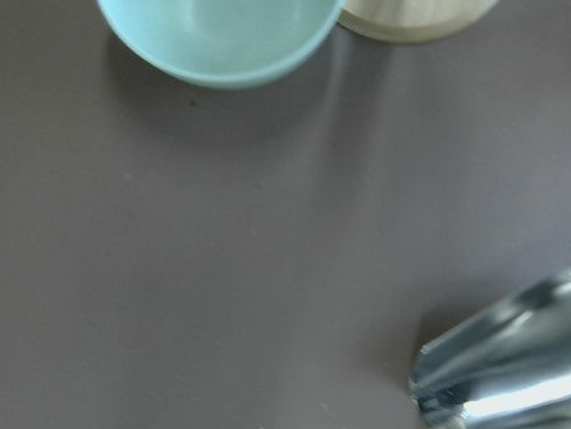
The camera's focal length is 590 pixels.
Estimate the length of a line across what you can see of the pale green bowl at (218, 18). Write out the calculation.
True span ≈ 11.9 cm
Edges: (106, 19), (336, 19)
Span in the image = 336 - 106 = 230 px
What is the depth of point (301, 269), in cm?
35.5
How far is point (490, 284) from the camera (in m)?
0.361
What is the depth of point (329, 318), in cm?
35.4
